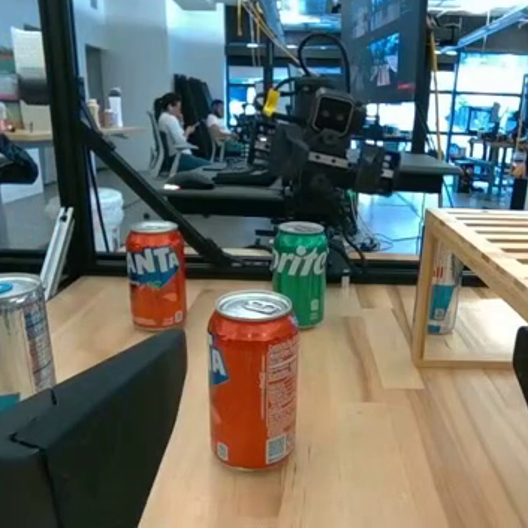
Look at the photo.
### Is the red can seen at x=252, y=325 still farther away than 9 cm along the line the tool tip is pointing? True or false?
true

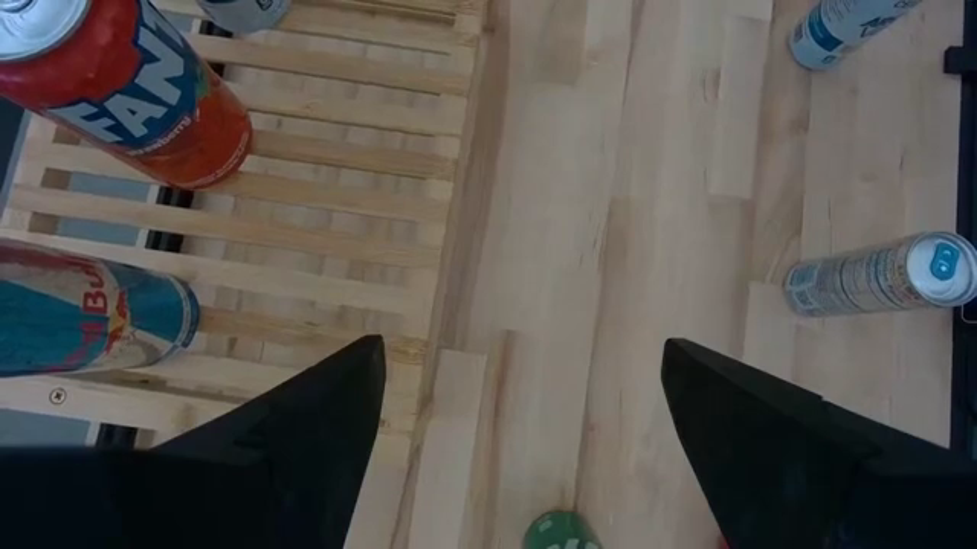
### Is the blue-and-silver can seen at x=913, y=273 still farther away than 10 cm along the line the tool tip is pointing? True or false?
true

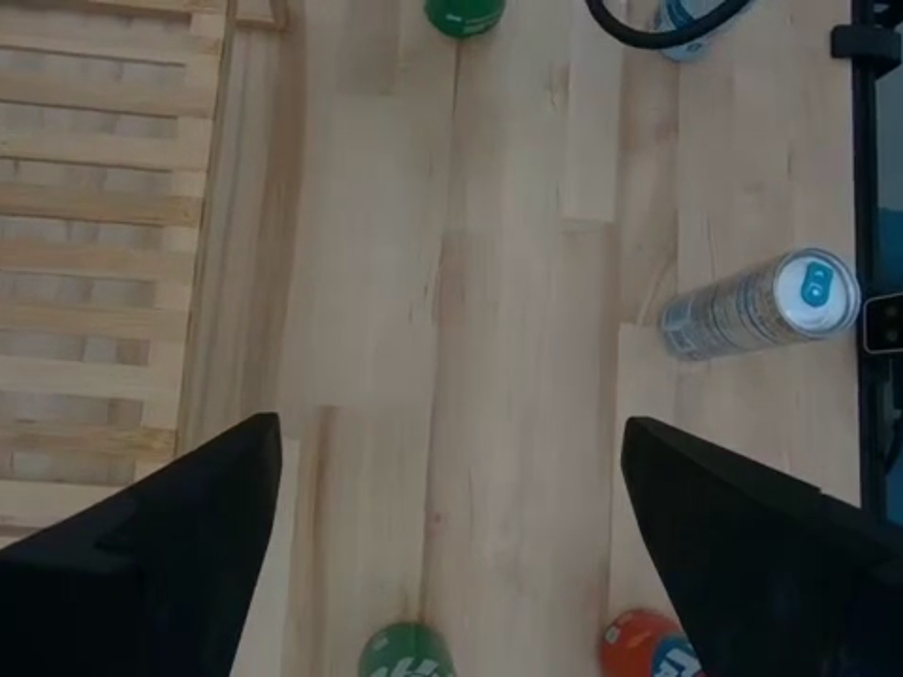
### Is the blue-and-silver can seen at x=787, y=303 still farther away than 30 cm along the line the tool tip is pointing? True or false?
false

